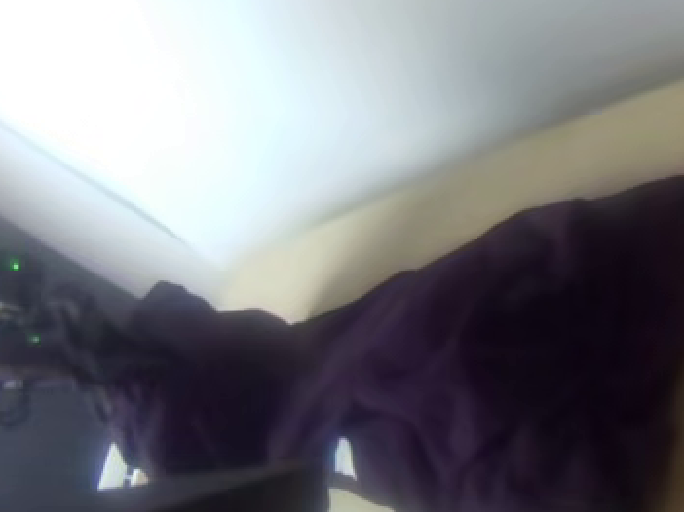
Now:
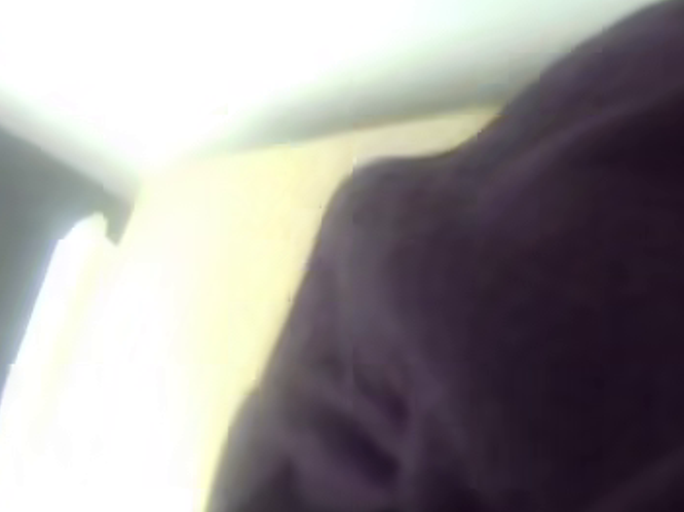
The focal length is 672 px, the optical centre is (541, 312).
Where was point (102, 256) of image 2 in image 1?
hidden
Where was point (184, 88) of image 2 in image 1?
[254, 202]
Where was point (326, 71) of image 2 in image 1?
[367, 171]
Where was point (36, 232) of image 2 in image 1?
hidden
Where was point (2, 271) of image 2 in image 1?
hidden
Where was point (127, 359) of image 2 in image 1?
hidden
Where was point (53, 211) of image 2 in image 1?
hidden
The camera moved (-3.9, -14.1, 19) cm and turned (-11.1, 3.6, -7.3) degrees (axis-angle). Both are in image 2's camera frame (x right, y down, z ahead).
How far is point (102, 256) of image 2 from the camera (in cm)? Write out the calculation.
In image 1: hidden, so can't triangulate
Depth ~ 61.8 cm
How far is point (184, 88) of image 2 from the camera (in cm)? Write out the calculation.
In image 1: (254, 202)
Lens distortion: too large to triangulate
Depth ~ 68.3 cm
